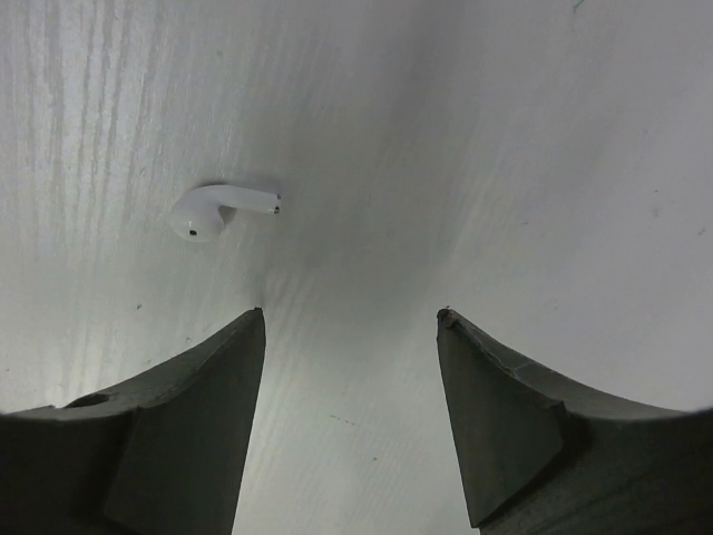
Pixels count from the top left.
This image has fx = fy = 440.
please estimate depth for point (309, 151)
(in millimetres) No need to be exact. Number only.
132
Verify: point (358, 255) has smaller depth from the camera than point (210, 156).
No.
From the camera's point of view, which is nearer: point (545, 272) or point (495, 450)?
point (495, 450)
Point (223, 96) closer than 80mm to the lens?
No.
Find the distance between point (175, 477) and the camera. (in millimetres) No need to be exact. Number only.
75
